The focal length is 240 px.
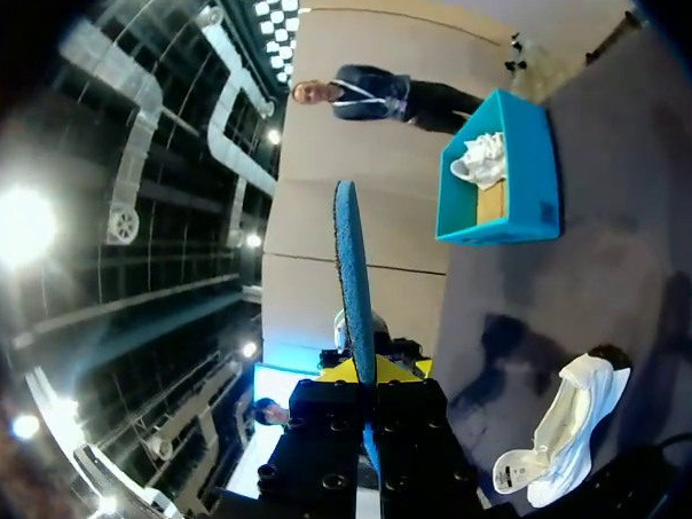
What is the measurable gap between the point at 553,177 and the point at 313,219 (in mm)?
1757

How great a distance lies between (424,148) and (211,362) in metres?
5.444

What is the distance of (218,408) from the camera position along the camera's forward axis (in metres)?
4.228

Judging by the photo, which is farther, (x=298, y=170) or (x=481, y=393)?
(x=298, y=170)

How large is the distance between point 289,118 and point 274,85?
4096 mm

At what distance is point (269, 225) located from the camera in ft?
6.410

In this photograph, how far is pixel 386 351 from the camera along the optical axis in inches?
12.05

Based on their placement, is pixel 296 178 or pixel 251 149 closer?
pixel 296 178

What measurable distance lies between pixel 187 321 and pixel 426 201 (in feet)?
14.770

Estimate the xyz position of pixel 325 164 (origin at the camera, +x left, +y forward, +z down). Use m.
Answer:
(0.177, 1.892, -0.788)

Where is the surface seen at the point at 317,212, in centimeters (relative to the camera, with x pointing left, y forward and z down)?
(23.2, 193.8, -38.3)

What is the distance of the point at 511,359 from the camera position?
417mm

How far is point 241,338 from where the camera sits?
5.402m

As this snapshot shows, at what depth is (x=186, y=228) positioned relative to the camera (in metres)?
3.919

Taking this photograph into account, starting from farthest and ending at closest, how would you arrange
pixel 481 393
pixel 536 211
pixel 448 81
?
pixel 448 81 → pixel 481 393 → pixel 536 211

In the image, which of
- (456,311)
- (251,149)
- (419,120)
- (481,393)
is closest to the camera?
(481,393)

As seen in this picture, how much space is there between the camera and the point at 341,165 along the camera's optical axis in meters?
1.884

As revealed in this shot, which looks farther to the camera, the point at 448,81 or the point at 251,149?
the point at 251,149

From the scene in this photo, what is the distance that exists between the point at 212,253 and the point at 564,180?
18.493ft

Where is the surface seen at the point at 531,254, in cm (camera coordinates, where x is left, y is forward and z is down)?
(-39.7, 40.9, -1.4)

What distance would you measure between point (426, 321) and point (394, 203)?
1009 millimetres

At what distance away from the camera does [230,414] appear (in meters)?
4.598

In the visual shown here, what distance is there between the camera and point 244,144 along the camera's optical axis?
4.788 meters
